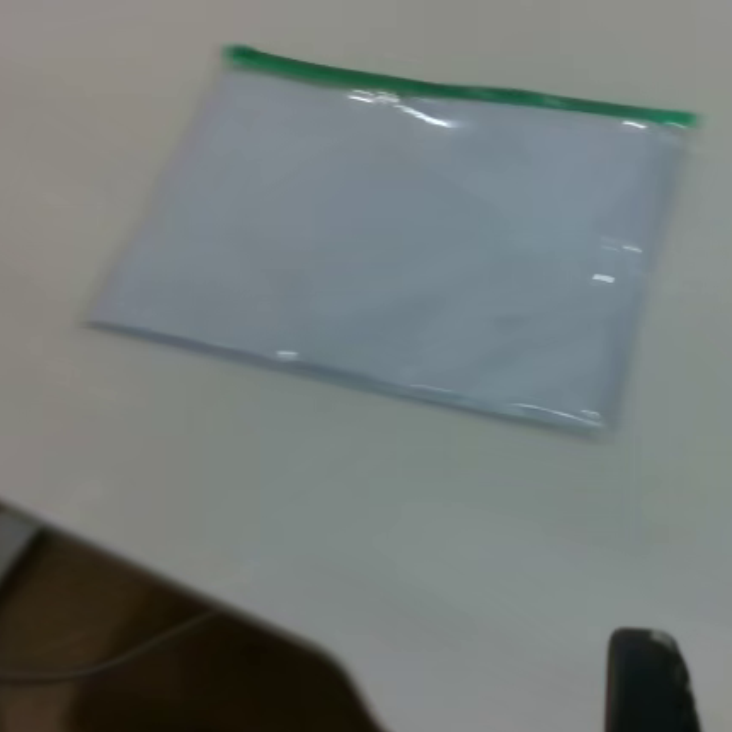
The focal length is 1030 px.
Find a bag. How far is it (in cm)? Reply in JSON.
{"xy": [412, 256], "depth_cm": 62.1}
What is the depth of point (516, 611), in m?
0.52
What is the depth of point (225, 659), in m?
1.27
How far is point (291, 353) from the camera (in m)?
0.59
